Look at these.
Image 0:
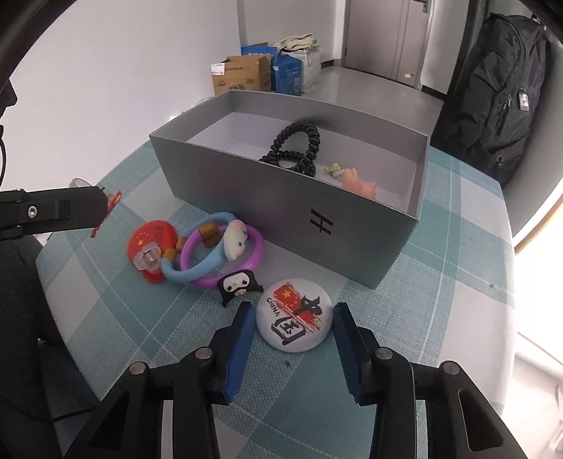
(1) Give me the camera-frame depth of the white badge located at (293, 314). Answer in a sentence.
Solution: The camera is separated from the white badge located at (293, 314) by 4.6 inches.
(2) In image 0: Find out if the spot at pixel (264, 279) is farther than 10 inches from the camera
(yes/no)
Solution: no
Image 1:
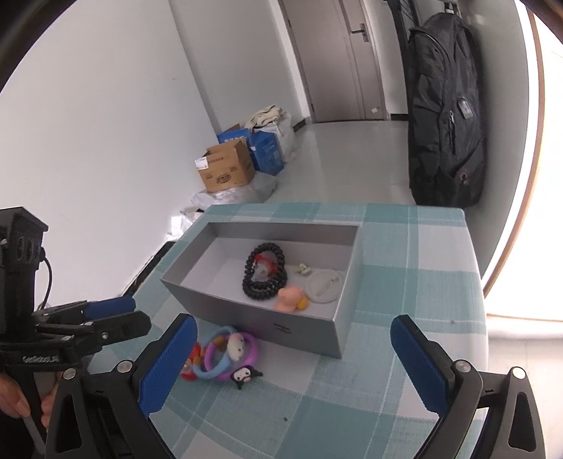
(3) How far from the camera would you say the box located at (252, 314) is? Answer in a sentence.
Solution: The depth of the box located at (252, 314) is 6.4 inches.
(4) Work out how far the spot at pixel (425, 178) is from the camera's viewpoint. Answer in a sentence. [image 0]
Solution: The spot at pixel (425, 178) is at a depth of 4.0 inches.
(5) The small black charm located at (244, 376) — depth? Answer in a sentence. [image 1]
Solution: Measured from the camera, the small black charm located at (244, 376) is 6.2 inches away.
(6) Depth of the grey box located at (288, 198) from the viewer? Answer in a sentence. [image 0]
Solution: Seen from the camera, the grey box located at (288, 198) lies at a depth of 4.4 inches.
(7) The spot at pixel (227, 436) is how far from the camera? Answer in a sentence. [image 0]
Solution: The range from the camera to the spot at pixel (227, 436) is 3.1 inches.
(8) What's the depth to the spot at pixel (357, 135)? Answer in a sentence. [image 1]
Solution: The spot at pixel (357, 135) sits 71.2 inches from the camera.
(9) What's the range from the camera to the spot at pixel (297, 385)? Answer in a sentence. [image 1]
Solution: Relative to the camera, the spot at pixel (297, 385) sits at a depth of 6.0 inches.
